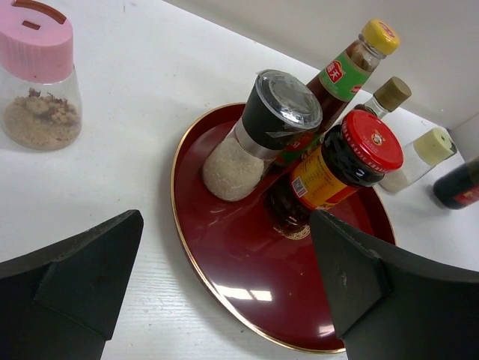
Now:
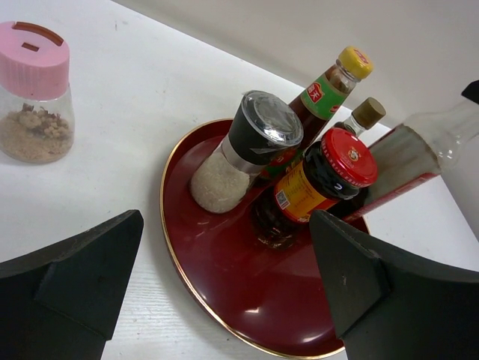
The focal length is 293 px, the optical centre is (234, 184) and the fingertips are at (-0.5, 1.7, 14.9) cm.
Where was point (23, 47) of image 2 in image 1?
[23, 25]
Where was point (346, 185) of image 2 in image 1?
[368, 171]
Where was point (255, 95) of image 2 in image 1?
[270, 74]
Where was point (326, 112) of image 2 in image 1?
[347, 92]
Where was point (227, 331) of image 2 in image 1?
[241, 323]
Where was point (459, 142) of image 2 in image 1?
out of view
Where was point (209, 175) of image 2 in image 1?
[222, 161]
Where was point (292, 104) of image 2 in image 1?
[309, 85]
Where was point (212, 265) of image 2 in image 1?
[225, 255]
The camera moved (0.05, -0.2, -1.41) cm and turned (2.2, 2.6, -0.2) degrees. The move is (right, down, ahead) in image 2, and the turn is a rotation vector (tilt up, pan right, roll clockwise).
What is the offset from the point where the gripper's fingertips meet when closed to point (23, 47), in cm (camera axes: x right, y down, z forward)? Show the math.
Same point in image 1: (23, 25)
Lens distortion: small
With the camera's turn undone = (23, 25) rotated by (-2.2, -2.6, 0.2) degrees = (7, 33)
Parallax in x = 7 − 23 = -16 px
Pixels from centre = 7 − 234 = -227 px
Depth = (focal length × move right − pixels from centre × move ahead) / parallax = (293 × 0.05 − (-227) × (-1.41)) / (-16) = (14.65 − 320.07) / (-16) = -305.42 / (-16) = 19.1 cm
Right of the camera ≈ -13.9 cm
Down from the camera ≈ -9.1 cm
Offset = (right, down, depth) − fingertips = (-13.9, -9.1, 19.1) − (-0.5, 1.7, 14.9) = (-13.4, -10.8, 4.2) cm
Between the fingers? no
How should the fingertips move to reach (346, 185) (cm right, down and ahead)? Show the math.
Same point in image 1: (368, 171)
Lens distortion: small
With the camera's turn undone = (368, 171) rotated by (-2.2, -2.6, 0.2) degrees = (352, 183)
Parallax in x = 352 − 346 = 6 px, too small to triangulate
Depth by eye ≈ 26.6 cm
Right of the camera = (x − centre x) × depth / focal length = (346 − 234) × 26.6 / 293 = 10.2 cm
Down from the camera = (y − centre y) × depth / focal length = (185 − 184) × 26.6 / 293 = 0.1 cm
Offset = (right, down, depth) − fingertips = (10.2, 0.1, 26.6) − (-0.5, 1.7, 14.9) = (10.7, -1.6, 11.7) cm
Between the fingers? no
